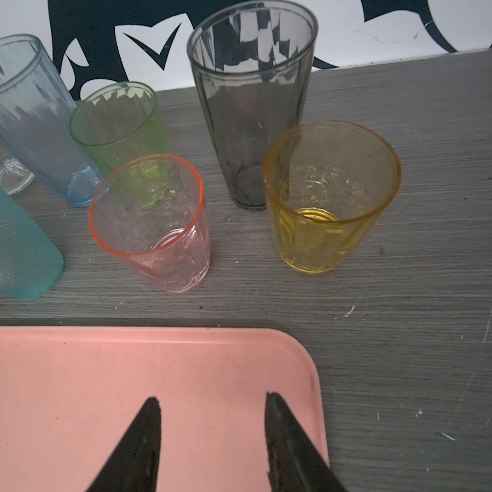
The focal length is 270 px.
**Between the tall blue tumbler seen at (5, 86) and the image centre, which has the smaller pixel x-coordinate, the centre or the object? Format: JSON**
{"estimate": "the object"}

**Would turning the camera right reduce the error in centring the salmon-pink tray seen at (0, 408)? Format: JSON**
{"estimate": "no"}

